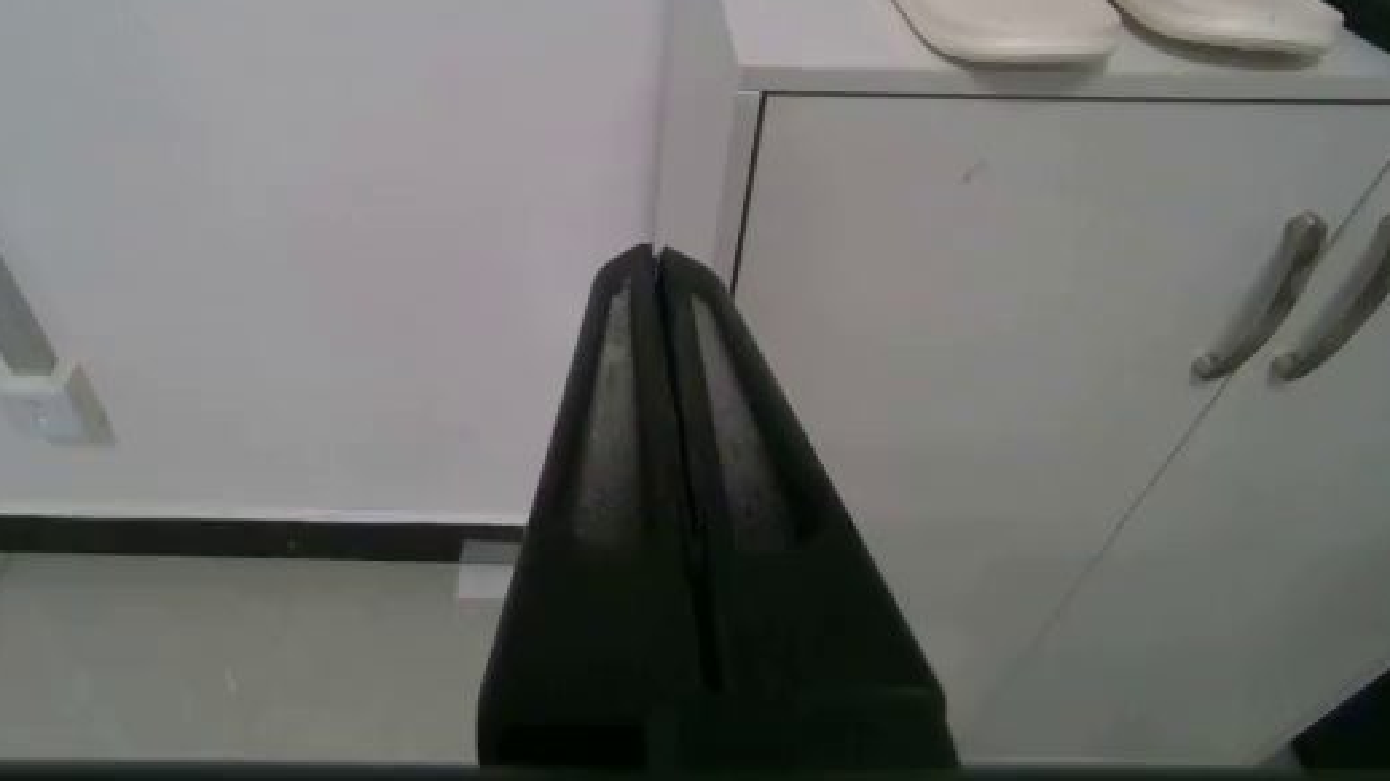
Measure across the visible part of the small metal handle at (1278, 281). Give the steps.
True size ≈ 7.5 cm
Endpoints: (1212, 380), (1320, 220)
Size in the image = √((1320 − 1212)² + (380 − 220)²) = 193 px
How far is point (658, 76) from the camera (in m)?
0.519
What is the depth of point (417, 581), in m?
0.834
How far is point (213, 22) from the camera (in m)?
0.506
